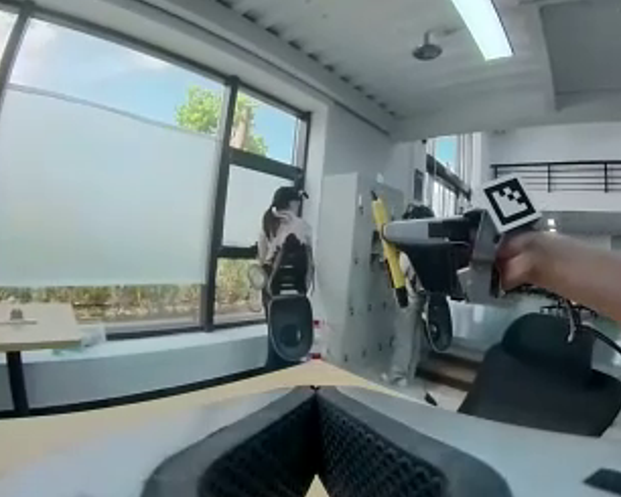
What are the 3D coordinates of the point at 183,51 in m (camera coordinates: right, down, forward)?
(-1.002, -1.551, 2.093)

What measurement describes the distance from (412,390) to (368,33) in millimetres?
3146

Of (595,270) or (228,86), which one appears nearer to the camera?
(595,270)

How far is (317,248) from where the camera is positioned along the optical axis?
2976 millimetres

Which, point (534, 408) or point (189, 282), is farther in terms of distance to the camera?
point (189, 282)

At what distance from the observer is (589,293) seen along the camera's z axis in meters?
0.300

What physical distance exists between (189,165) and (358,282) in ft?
5.905

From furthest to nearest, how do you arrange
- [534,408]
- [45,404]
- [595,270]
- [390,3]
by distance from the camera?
1. [390,3]
2. [45,404]
3. [534,408]
4. [595,270]

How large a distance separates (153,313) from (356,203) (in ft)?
6.395

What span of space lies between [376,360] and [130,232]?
265.3 cm

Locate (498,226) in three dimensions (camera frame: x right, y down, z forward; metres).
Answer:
(0.221, -0.026, 0.332)

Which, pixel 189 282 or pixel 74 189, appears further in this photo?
pixel 189 282

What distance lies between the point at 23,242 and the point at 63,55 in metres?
1.294

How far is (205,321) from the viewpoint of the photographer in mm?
2555

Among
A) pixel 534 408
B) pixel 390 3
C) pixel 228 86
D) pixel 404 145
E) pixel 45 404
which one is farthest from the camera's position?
pixel 404 145

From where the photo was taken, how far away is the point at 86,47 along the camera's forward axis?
1.675 meters

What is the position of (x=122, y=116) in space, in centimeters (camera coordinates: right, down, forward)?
(-137.1, -96.0, 195.7)

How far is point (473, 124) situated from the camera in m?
3.075

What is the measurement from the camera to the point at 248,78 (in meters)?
2.516

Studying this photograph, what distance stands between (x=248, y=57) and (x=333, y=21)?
0.746m

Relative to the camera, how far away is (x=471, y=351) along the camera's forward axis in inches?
127.18

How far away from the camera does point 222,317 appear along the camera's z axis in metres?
2.712

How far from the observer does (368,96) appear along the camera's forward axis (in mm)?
3288
